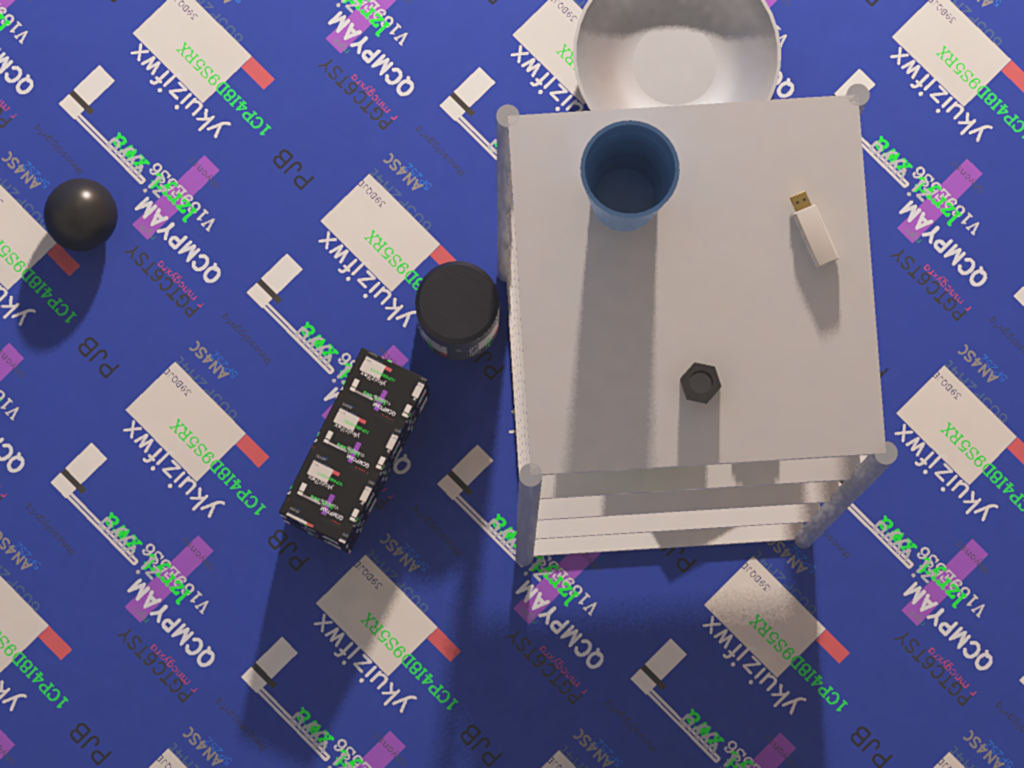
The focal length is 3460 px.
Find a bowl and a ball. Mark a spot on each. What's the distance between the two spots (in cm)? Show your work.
Bowl: at (675, 52), depth ≈ 317.8 cm
Ball: at (80, 214), depth ≈ 309.3 cm
Gap in the image plane ≈ 55.7 cm
Depth gap = 317.8 - 309.3 = 8.5 cm
Distance = sqrt(gap in the image plane^2 + depth gap^2) = sqrt(55.7^2 + 8.5^2) = 56.3 cm
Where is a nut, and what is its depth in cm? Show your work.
Position in the image: (709, 373)
Edges: (680, 378), (720, 387)
Span in pixels = sqrt((720 - 680)^2 + (387 - 378)^2) = 41 px
True span ≈ 2.9 cm
Distance from the camera = focal length * true span / span in pixels = 3460 * 2.9 / 41 = 244.7 cm
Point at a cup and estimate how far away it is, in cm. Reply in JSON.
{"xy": [629, 173], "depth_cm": 247.7}
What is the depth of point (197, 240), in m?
3.157
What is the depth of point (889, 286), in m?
3.153
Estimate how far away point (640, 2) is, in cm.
317.7
